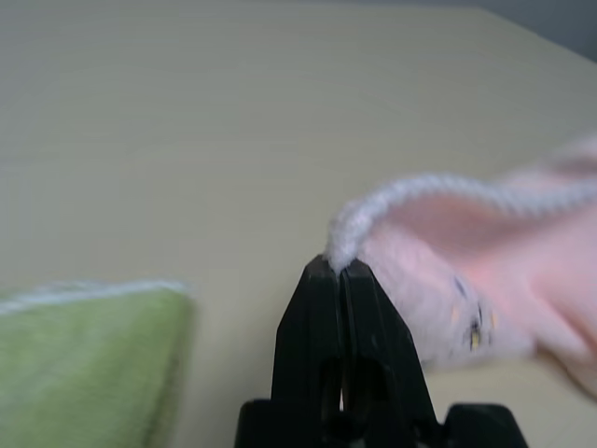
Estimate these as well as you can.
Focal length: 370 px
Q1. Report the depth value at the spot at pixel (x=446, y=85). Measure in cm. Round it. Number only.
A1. 60

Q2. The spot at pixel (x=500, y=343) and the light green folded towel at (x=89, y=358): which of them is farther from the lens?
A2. spot at pixel (x=500, y=343)

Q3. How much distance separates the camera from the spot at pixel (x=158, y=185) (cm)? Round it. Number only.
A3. 35

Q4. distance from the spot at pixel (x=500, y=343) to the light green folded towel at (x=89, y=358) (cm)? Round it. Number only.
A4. 22

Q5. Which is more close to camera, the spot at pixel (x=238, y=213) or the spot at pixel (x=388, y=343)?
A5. spot at pixel (x=388, y=343)

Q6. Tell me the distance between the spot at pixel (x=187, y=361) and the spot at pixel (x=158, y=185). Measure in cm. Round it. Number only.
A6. 18

